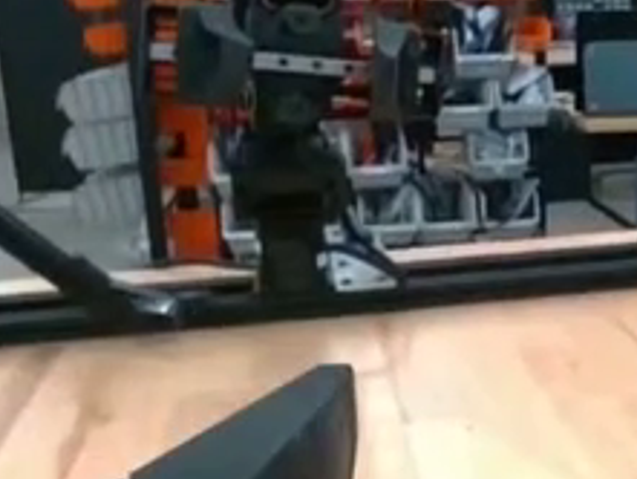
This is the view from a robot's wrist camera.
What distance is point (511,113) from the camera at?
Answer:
Roughly 7.5 feet
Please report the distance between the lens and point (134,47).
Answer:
Roughly 8.5 feet
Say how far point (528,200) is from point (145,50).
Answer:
Roughly 3.5 feet
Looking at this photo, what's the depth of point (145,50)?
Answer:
Roughly 8.5 feet
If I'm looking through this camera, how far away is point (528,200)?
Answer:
Roughly 7.9 feet
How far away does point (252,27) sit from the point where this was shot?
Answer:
Roughly 2.0 feet
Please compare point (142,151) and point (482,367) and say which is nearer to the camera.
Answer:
Point (482,367)
